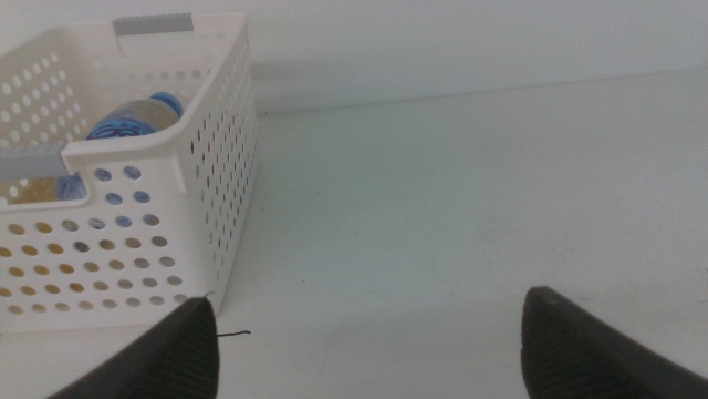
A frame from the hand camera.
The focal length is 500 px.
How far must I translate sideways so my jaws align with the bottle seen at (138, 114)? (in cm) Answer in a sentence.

The TCP must translate sideways to align with the bottle seen at (138, 114), by 16.1 cm left.

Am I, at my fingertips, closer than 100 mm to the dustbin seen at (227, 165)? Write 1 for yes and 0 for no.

0

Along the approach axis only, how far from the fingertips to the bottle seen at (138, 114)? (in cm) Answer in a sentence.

The fingertips would draw even with the bottle seen at (138, 114) after a forward move of 27.0 cm.

